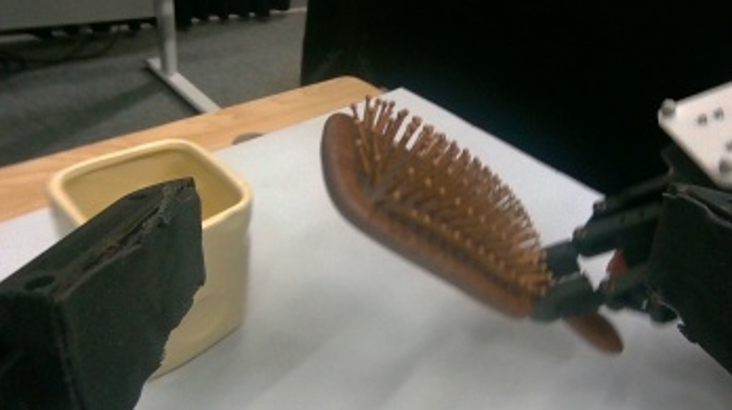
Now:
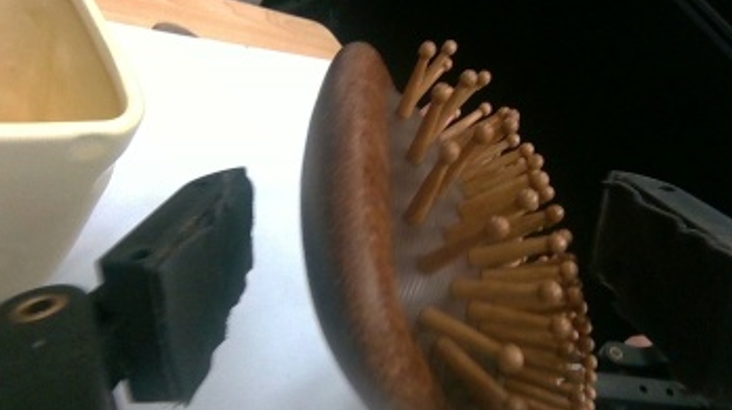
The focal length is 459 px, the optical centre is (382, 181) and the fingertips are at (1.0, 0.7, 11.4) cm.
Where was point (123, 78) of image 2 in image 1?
[234, 179]
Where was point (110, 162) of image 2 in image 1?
[247, 225]
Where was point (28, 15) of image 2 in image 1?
[175, 171]
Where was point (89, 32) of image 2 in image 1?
[204, 164]
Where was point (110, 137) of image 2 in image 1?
[241, 211]
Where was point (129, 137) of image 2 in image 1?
[250, 208]
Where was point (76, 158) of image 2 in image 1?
[231, 229]
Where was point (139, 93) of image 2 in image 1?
[245, 183]
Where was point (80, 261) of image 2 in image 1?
[260, 295]
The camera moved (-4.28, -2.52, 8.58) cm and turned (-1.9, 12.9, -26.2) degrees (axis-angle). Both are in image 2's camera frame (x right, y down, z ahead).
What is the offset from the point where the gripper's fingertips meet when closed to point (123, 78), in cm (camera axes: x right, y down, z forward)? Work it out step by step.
Match in image 1: (234, 179)
Lens distortion: small
With the camera's turn undone = (234, 179) rotated by (1.9, -12.9, 26.2) degrees = (134, 66)
Disparity in y = 66 - 78 = -12 px
Pixels from centre = 66 - 181 = -115 px
Depth = (focal length * move down - pixels from centre * move ahead) / disparity = (459 * (-2.52) - (-115) * 8.58) / (-12) = (-1156.68 - (-986.7)) / (-12) = -169.98 / (-12) = 14.2 cm
Right of the camera = (x - centre x) * depth / focal length = (123 - 382) * 14.2 / 459 = -8.0 cm
Down from the camera = (y - centre y) * depth / focal length = (78 - 181) * 14.2 / 459 = -3.2 cm
Offset = (right, down, depth) - fingertips = (-8.0, -3.2, 14.2) - (1.0, 0.7, 11.4) = (-9.0, -3.9, 2.8) cm
Between the fingers? no
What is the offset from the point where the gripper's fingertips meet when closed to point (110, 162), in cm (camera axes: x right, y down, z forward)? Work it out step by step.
Match in image 1: (247, 225)
Lens distortion: small
With the camera's turn undone = (247, 225) rotated by (1.9, -12.9, 26.2) degrees = (125, 118)
Disparity in y = 118 - 162 = -44 px
Pixels from centre = 118 - 181 = -63 px
Depth = (focal length * move down - pixels from centre * move ahead) / disparity = (459 * (-2.52) - (-63) * 8.58) / (-44) = (-1156.68 - (-540.54)) / (-44) = -616.14 / (-44) = 14.0 cm
Right of the camera = (x - centre x) * depth / focal length = (110 - 382) * 14.0 / 459 = -8.3 cm
Down from the camera = (y - centre y) * depth / focal length = (162 - 181) * 14.0 / 459 = -0.6 cm
Offset = (right, down, depth) - fingertips = (-8.3, -0.6, 14.0) - (1.0, 0.7, 11.4) = (-9.3, -1.3, 2.6) cm
Between the fingers? no
